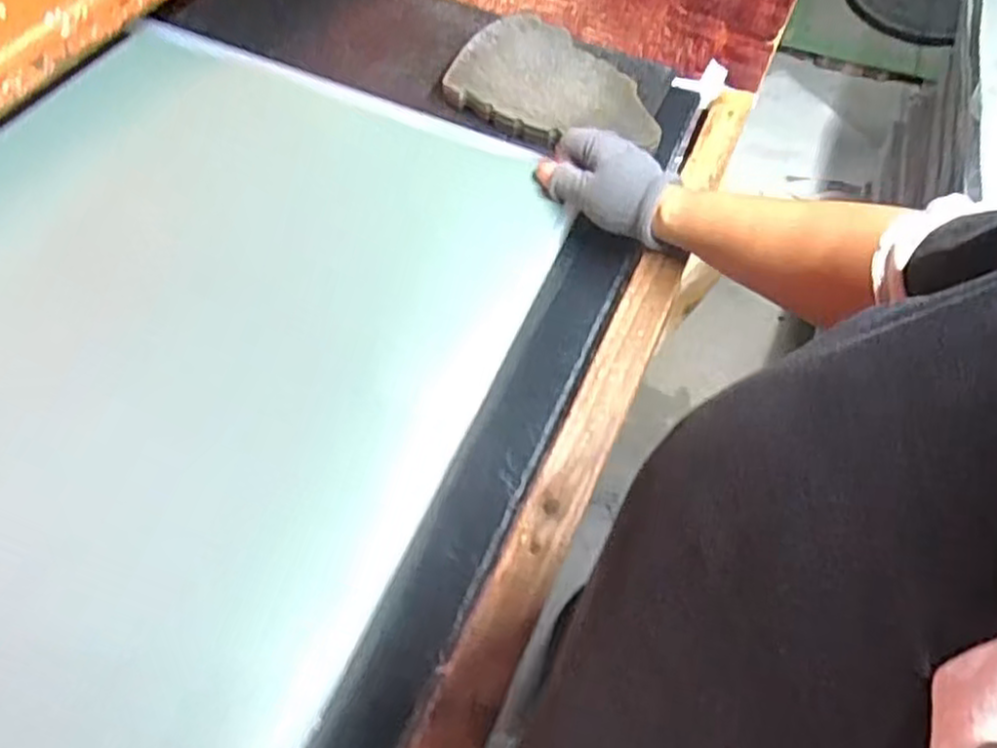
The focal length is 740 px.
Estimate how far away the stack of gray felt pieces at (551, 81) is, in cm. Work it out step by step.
Opposite edges: (461, 48), (660, 140)
Actual span ≈ 19.1 cm
Span in pixels = √((660 − 461)² + (140 − 48)²) = 219 px
Depth = focal length × actual span / span in pixels = 740 × 19.1 / 219 = 64.5 cm
